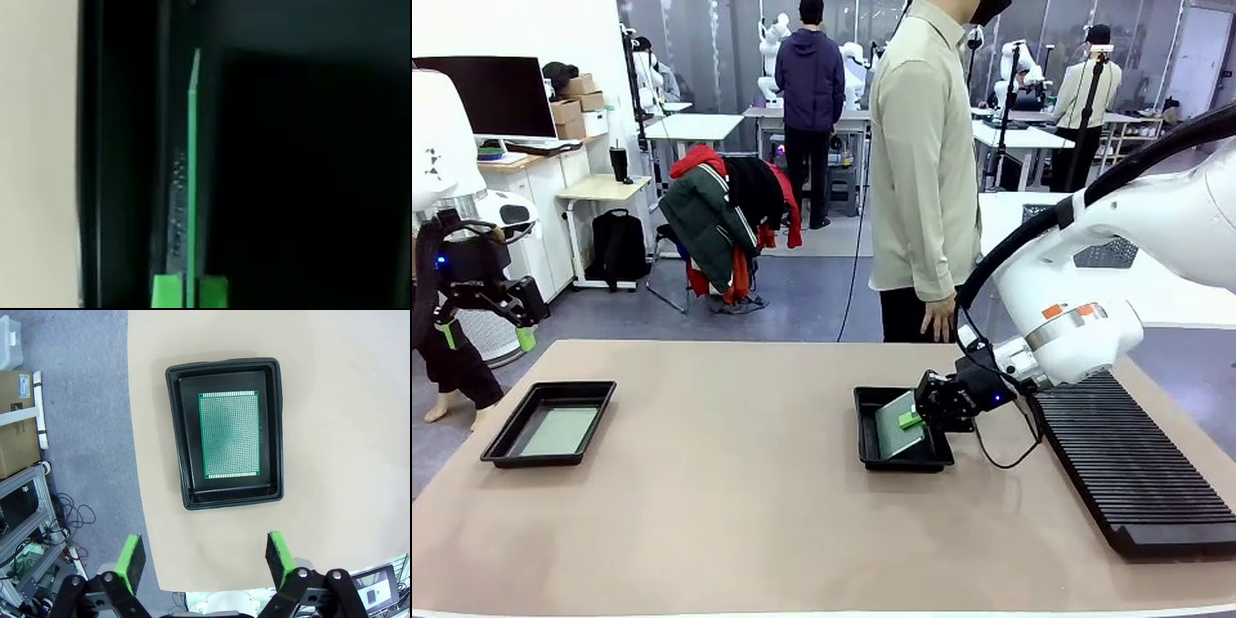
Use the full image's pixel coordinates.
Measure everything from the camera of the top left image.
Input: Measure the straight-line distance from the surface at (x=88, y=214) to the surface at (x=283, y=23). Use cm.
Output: around 10.0 centimeters
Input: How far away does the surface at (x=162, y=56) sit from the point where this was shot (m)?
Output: around 0.207 meters
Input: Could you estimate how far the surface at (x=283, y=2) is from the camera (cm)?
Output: around 16.4 centimeters
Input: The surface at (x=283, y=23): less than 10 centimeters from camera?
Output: no
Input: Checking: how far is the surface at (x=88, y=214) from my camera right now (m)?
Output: around 0.208 meters
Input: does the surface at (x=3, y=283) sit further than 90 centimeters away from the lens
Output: no
